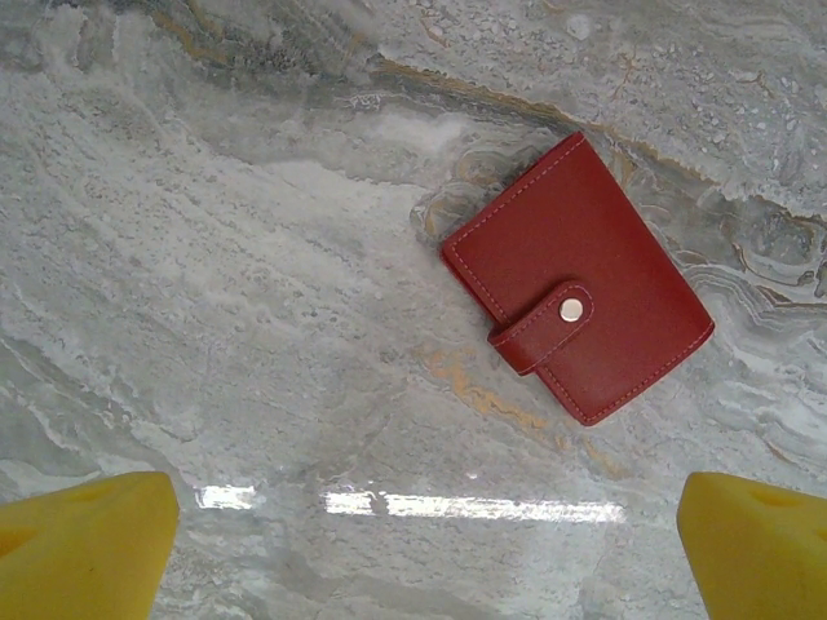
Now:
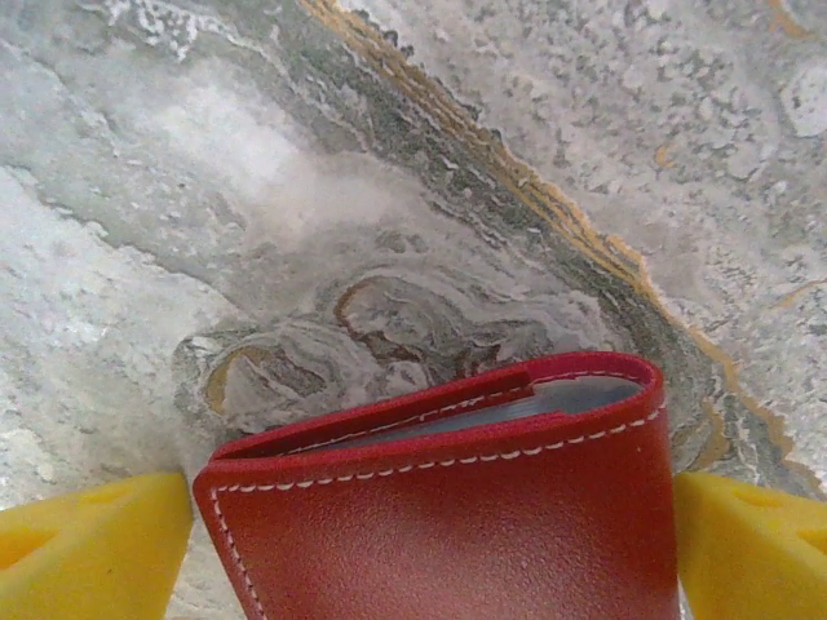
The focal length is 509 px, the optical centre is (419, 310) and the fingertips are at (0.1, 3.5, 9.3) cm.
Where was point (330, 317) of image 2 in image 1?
[458, 177]
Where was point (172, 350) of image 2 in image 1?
[408, 216]
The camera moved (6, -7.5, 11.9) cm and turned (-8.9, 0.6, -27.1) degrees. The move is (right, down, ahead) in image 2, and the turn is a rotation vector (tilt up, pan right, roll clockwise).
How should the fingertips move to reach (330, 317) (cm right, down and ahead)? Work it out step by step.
In image 1: (458, 177)
Lens distortion: small
With the camera's turn undone = (458, 177) rotated by (8.9, -0.6, 27.1) degrees = (533, 125)
Shift in x = 533 - 330 = 203 px
Pixels from centre = 533 - 419 = 114 px
Depth = (focal length * move right - pixels from centre * move ahead) / shift = (509 * 6 - 114 * 11.9) / 203 = (3054 - 1356.6) / 203 = 1697.4 / 203 = 8.4 cm
Right of the camera = (x - centre x) * depth / focal length = (330 - 419) * 8.4 / 509 = -1.5 cm
Down from the camera = (y - centre y) * depth / focal length = (317 - 310) * 8.4 / 509 = 0.1 cm
From the fingertips = (right, down, depth) - fingertips = (-1.5, 0.1, 8.4) - (0.1, 3.5, 9.3) = (-1.6, -3.4, -0.9) cm
If I closed now, would that point be between the fingertips? no
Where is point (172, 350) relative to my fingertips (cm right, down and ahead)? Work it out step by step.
In image 1: (408, 216)
Lens distortion: small
With the camera's turn undone = (408, 216) rotated by (8.9, -0.6, 27.1) degrees = (467, 139)
Shift in x = 467 - 172 = 295 px
Pixels from centre = 467 - 419 = 48 px
Depth = (focal length * move right - pixels from centre * move ahead) / shift = (509 * 6 - 48 * 11.9) / 295 = (3054 - 571.2) / 295 = 2482.8 / 295 = 8.4 cm
Right of the camera = (x - centre x) * depth / focal length = (172 - 419) * 8.4 / 509 = -4.1 cm
Down from the camera = (y - centre y) * depth / focal length = (350 - 310) * 8.4 / 509 = 0.7 cm
From the fingertips = (right, down, depth) - fingertips = (-4.1, 0.7, 8.4) - (0.1, 3.5, 9.3) = (-4.2, -2.8, -0.9) cm
If I closed now, would that point be between the fingertips? no
